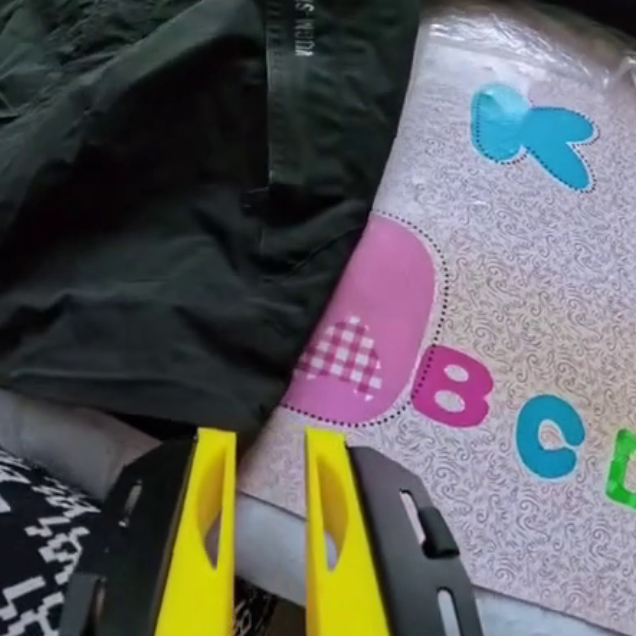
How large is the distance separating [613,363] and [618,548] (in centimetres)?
12.7

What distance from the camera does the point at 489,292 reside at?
269 mm

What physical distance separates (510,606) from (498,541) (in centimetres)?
4.8

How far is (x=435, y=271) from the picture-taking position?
0.277 m

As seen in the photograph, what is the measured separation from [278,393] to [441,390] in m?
0.106

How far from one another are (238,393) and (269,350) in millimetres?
35

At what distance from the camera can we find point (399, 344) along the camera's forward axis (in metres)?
0.264

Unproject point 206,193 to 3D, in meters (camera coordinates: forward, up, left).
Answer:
(0.293, 0.095, 0.080)

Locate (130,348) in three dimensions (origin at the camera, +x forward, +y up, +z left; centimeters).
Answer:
(25.1, -1.6, 12.5)

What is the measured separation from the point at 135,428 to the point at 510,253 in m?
0.297

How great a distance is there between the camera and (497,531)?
0.219m

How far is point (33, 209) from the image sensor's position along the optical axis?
272 millimetres

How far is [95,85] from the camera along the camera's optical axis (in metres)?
0.277

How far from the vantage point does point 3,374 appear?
0.256m

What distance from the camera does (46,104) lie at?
0.364 meters

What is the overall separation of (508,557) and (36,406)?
37.2 cm

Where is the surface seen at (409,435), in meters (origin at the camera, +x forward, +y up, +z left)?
(0.246, -0.072, -0.059)

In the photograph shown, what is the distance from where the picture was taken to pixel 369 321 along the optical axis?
0.272m
